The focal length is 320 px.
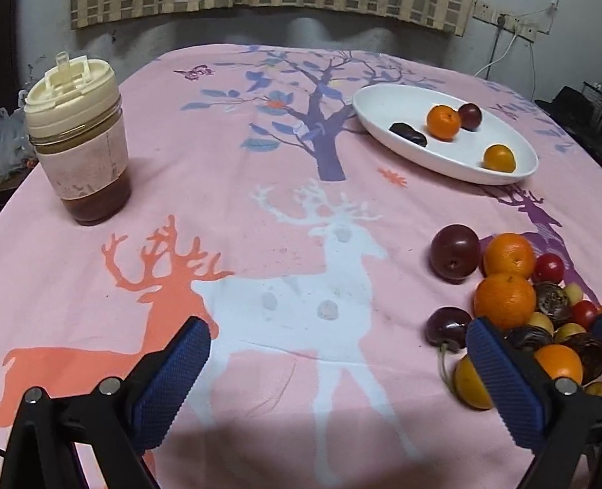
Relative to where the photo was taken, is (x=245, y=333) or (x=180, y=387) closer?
(x=180, y=387)

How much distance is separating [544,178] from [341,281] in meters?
0.357

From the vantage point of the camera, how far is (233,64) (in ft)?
1.630

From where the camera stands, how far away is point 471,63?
97.9 cm

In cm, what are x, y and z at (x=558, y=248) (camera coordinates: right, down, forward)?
(25.7, 0.6, 24.1)

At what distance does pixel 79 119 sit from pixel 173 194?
4.20 inches

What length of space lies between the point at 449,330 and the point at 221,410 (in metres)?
0.132

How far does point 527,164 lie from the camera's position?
314 mm

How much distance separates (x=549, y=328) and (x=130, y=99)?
54.4 centimetres

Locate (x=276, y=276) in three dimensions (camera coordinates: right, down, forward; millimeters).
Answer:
(-16, 21, 205)

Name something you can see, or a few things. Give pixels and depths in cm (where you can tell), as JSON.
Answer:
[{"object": "small yellow-orange fruit", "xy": [499, 158], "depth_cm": 28.8}, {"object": "cream lid", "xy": [73, 103]}, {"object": "dark fruit", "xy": [409, 133], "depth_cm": 30.6}, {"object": "purple plum", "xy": [471, 115], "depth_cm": 38.5}]

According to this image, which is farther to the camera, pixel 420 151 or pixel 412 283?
pixel 420 151

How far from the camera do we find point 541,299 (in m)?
0.181

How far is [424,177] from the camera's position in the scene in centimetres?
30.1

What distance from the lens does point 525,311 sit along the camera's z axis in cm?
16.1

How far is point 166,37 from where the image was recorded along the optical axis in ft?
2.892

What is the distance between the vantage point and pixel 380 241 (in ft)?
0.766

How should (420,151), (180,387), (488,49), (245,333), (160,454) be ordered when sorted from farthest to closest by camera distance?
(488,49)
(420,151)
(245,333)
(160,454)
(180,387)
